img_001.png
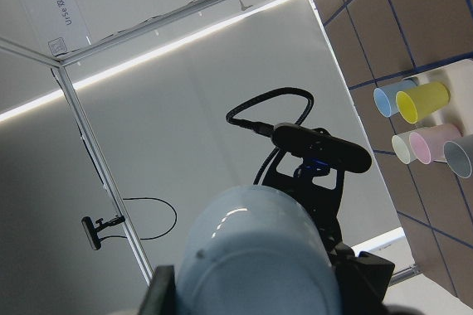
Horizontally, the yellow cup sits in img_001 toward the right.
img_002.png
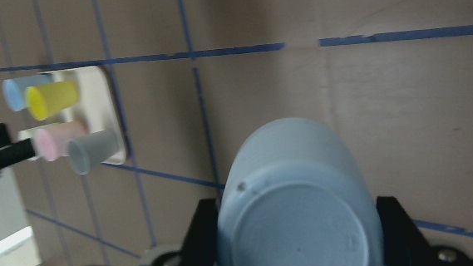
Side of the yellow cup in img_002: left.
